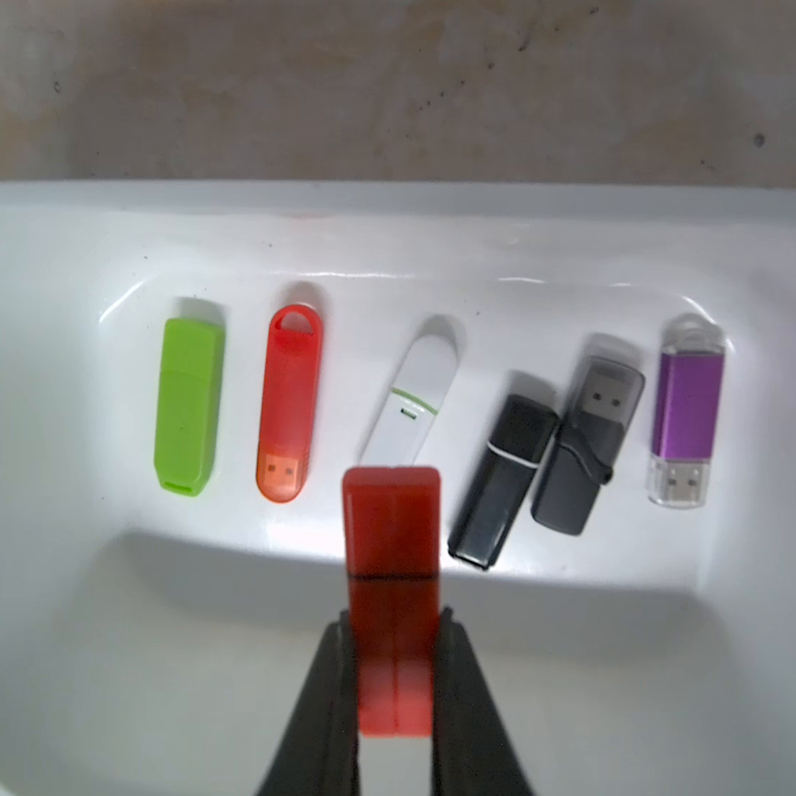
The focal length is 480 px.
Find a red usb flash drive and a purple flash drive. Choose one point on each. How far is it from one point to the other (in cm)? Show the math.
Red usb flash drive: pixel (296, 326), depth ~ 15.5 cm
Purple flash drive: pixel (694, 341), depth ~ 14.4 cm
Offset in the image plane ~ 12.1 cm
Depth offset = 15.5 - 14.4 = 1.1 cm
Total distance = sqrt(offset in the image plane**2 + depth offset**2) = sqrt(12.1**2 + 1.1**2) = 12.1 cm
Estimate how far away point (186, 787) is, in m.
0.139
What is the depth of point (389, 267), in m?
0.149
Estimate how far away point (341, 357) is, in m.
0.158
